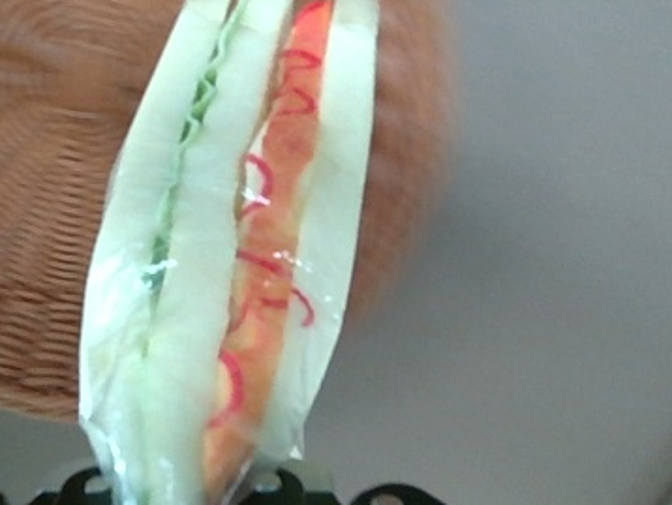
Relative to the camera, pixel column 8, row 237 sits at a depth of 33.3 cm.
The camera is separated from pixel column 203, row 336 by 12.0 cm.
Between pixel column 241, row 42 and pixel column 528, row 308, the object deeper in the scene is pixel column 528, row 308.
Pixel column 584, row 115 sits 32.5 cm from the camera.
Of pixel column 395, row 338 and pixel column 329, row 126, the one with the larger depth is pixel column 395, row 338.
